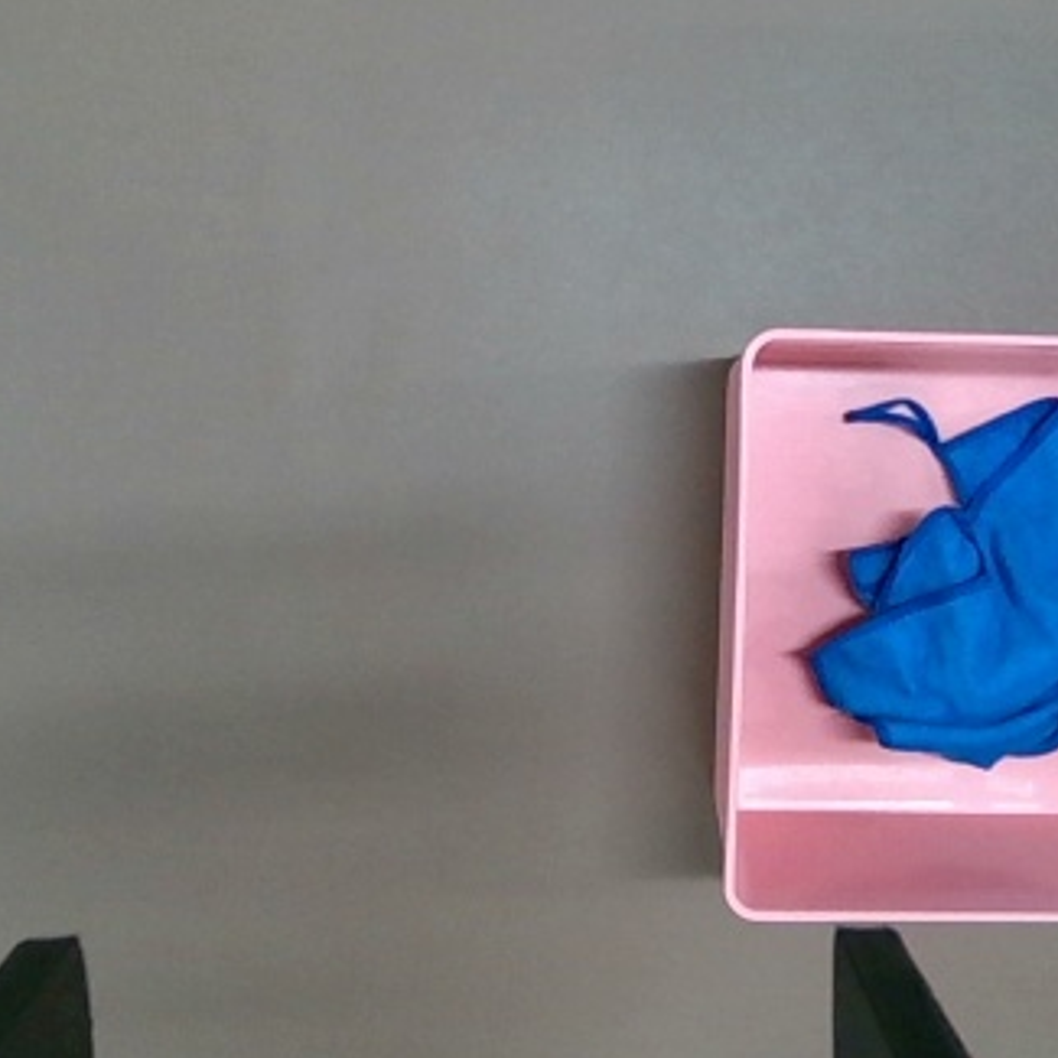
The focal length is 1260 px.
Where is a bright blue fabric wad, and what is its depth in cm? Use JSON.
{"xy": [988, 652], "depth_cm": 56.2}
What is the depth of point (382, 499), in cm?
60.5
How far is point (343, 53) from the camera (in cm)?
58.2
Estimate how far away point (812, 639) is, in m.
0.61
